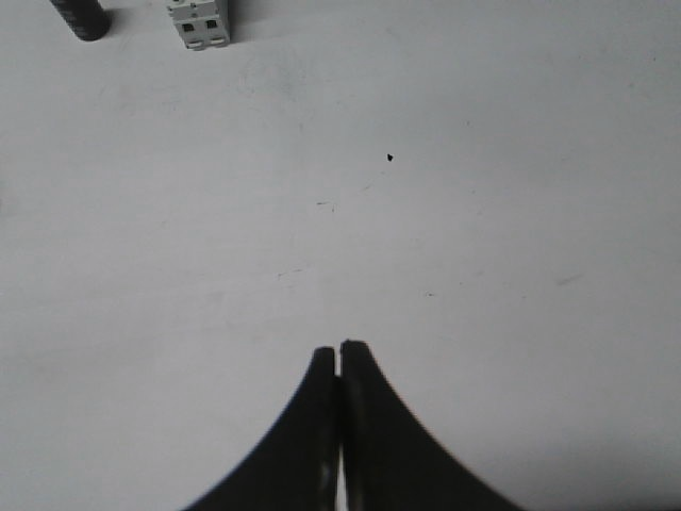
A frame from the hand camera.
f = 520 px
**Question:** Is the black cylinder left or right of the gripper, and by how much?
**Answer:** left: 195 millimetres

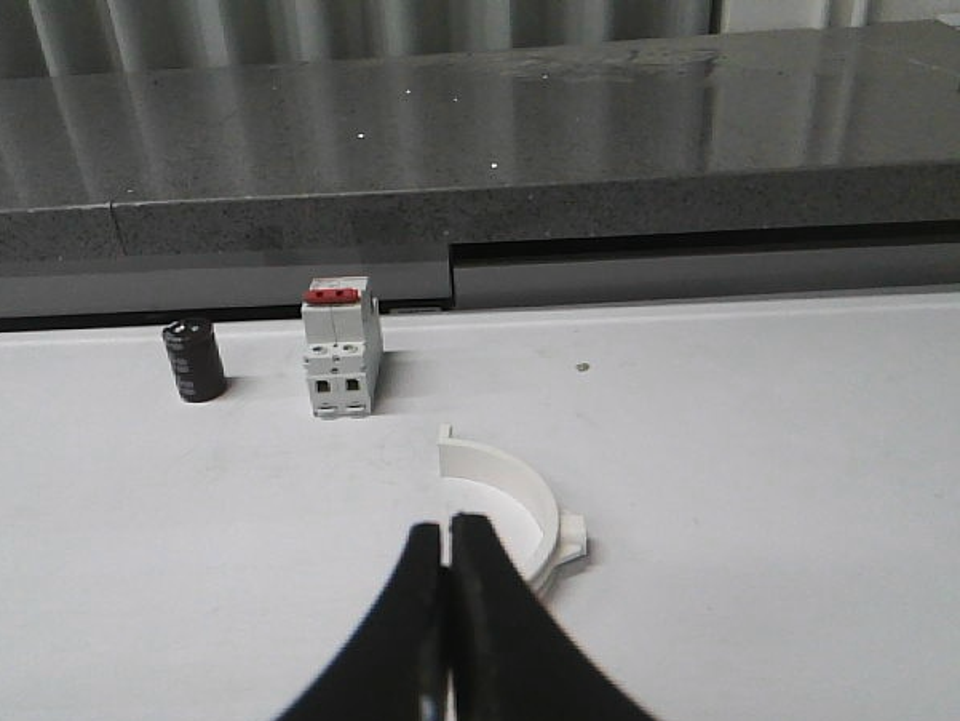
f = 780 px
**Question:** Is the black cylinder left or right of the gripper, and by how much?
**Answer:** left: 156 millimetres

